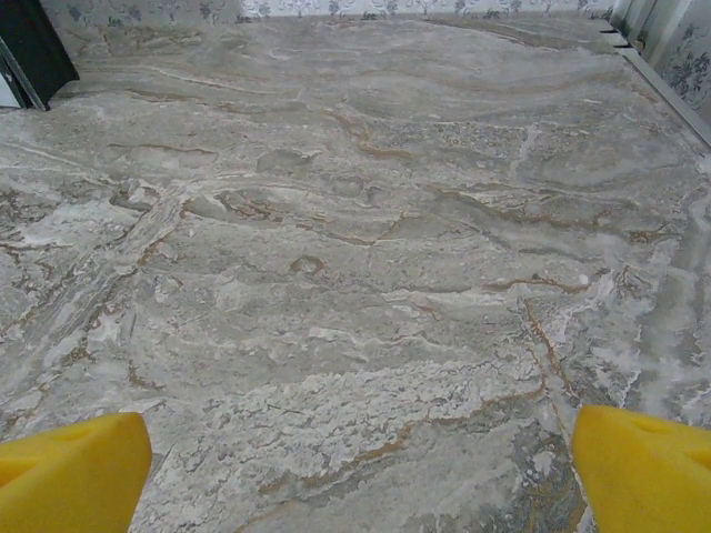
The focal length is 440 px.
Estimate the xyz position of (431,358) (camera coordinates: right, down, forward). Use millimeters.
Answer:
(29, 36, 170)

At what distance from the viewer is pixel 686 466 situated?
0.065 meters

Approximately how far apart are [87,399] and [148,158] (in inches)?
5.68

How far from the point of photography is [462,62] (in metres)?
0.318

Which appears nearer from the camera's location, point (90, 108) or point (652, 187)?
point (652, 187)

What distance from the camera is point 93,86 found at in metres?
0.298

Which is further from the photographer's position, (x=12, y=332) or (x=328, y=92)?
(x=328, y=92)

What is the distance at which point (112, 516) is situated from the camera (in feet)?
0.270

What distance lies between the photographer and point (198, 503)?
137 millimetres

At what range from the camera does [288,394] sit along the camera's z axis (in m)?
0.160

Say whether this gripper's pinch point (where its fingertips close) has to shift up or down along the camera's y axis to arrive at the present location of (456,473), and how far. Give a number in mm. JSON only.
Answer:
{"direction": "down", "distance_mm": 33}

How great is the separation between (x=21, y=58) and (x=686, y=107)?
16.50 inches

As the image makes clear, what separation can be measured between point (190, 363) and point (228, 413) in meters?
0.027

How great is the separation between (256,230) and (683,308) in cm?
19.5

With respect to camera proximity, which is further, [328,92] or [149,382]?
[328,92]

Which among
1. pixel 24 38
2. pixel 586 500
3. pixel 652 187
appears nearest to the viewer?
pixel 586 500

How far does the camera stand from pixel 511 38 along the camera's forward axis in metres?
0.344

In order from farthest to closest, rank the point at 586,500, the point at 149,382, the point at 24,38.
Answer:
the point at 24,38
the point at 149,382
the point at 586,500

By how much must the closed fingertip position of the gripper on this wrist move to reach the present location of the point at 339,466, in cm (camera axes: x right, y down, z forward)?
(-0.7, 3.1, 5.1)

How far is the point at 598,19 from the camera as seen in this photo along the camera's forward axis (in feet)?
1.334

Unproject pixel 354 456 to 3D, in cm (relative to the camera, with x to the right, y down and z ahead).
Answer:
(-0.1, 6.4, 14.6)

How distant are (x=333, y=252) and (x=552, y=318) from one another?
10.0cm

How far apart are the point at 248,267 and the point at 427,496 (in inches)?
4.68

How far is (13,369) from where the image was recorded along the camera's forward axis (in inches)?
6.54

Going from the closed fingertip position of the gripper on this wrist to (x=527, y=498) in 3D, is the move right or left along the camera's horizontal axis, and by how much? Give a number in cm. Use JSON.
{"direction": "right", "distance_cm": 5.4}

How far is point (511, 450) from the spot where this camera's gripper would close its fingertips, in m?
0.080

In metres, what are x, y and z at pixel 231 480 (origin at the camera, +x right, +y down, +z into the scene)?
(-0.041, 0.070, 0.142)
